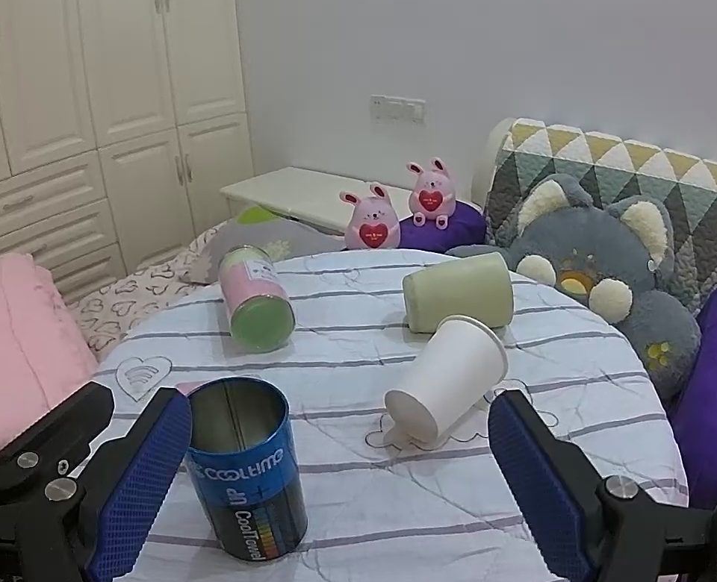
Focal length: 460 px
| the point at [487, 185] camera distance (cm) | 116.9 |
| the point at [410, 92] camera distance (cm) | 146.0 |
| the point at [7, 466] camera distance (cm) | 9.3 |
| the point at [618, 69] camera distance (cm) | 96.1 |
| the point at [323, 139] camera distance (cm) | 184.1 |
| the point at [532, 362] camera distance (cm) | 41.7 |
